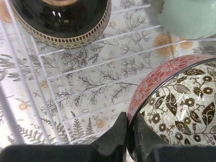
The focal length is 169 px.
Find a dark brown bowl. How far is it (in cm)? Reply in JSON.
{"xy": [62, 19], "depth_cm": 16.1}
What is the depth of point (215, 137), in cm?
16.9
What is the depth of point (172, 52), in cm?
28.1
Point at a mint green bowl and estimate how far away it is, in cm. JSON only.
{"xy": [198, 15], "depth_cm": 18.9}
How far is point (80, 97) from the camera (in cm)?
24.7
